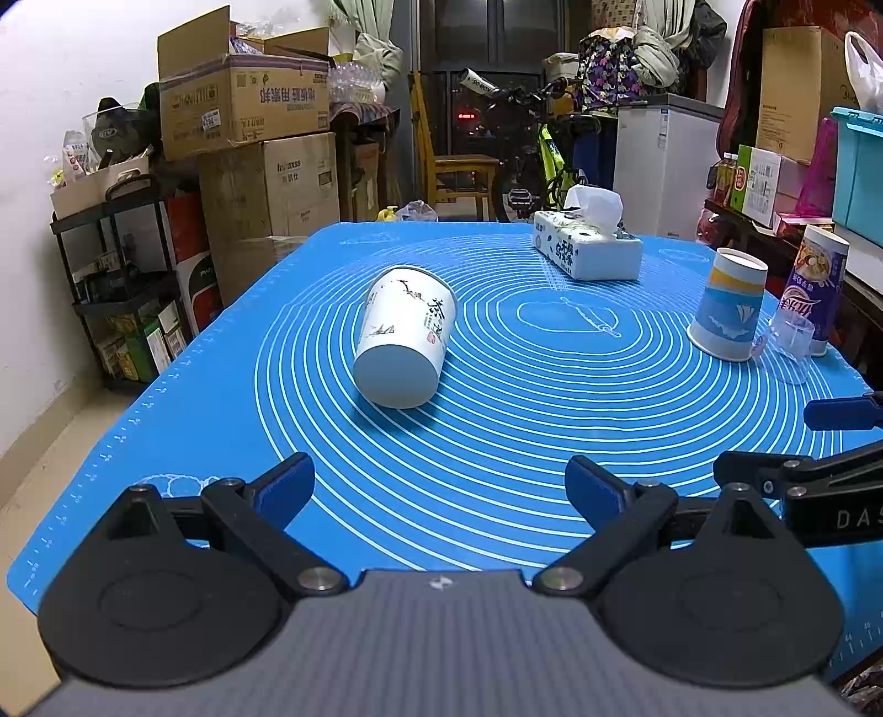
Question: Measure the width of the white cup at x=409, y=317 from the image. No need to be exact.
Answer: 5 centimetres

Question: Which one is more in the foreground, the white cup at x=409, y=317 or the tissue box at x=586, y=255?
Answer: the white cup

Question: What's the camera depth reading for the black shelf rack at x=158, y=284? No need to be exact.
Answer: 87 centimetres

